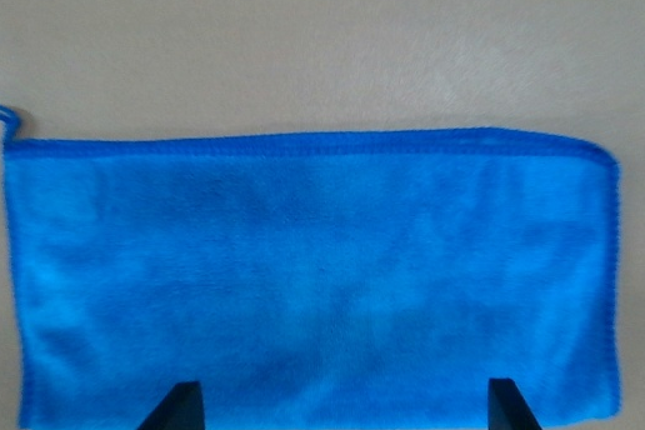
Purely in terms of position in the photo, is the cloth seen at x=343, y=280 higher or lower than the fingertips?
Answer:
Higher
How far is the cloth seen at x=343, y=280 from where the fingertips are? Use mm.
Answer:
About 78 millimeters
